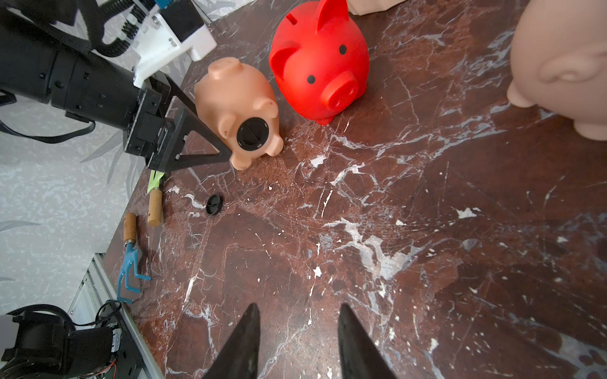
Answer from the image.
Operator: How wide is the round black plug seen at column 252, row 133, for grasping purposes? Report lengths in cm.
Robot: roughly 4.2 cm
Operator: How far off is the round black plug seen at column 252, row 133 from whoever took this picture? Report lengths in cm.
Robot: roughly 28.0 cm
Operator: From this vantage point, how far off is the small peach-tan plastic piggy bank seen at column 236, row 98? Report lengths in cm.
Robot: roughly 25.4 cm
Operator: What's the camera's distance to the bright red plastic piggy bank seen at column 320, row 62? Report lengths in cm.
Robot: roughly 19.8 cm
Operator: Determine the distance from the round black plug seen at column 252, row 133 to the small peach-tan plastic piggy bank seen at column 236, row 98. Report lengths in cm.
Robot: roughly 4.3 cm
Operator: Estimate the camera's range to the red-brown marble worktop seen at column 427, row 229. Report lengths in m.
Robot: roughly 0.187 m
